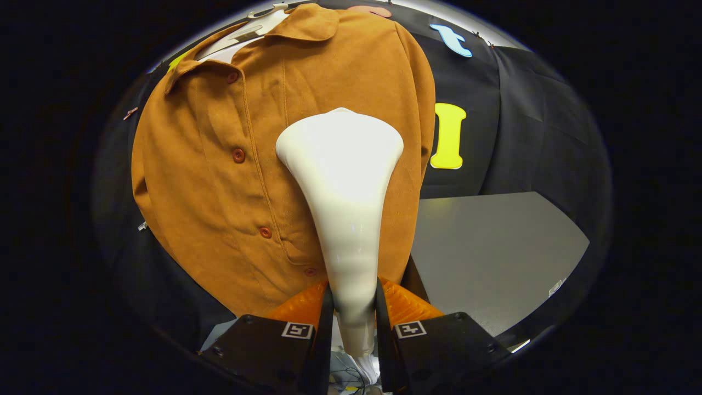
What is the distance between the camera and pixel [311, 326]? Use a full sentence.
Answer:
Pixel [311, 326] has a depth from the camera of 6.5 cm.
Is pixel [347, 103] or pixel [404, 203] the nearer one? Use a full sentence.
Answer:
Out of pixel [347, 103] and pixel [404, 203], closest to the camera is pixel [347, 103].
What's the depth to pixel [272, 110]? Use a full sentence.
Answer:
The distance from the camera to pixel [272, 110] is 12.7 cm.
